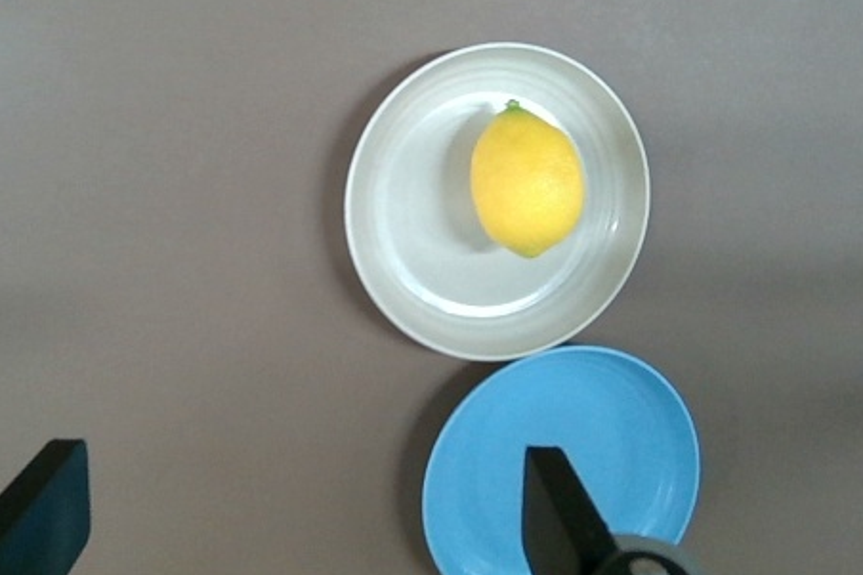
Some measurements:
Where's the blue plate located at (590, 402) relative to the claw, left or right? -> right
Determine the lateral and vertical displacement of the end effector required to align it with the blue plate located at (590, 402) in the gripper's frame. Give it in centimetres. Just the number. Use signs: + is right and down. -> (17.4, 10.7)
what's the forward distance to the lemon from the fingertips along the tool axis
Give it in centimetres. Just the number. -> 26.1
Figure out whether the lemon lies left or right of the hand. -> right
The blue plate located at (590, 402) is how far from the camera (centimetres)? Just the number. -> 51.1
